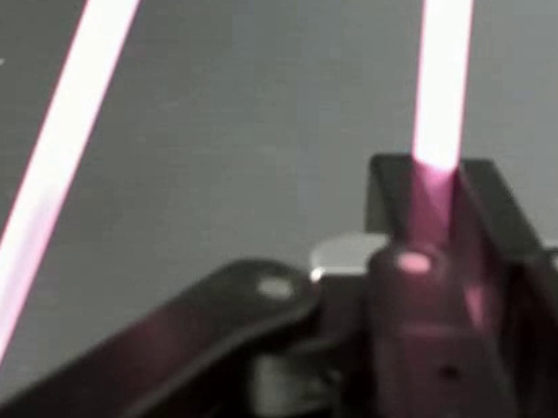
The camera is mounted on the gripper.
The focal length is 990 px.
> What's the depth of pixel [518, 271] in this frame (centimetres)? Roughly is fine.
Roughly 13 cm from the viewpoint.
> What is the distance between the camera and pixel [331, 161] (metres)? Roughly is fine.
Around 0.34 m.
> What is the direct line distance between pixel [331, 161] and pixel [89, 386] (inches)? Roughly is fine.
Somewhere around 9 in.
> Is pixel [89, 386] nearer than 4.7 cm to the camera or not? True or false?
false
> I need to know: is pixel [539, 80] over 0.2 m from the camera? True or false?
true
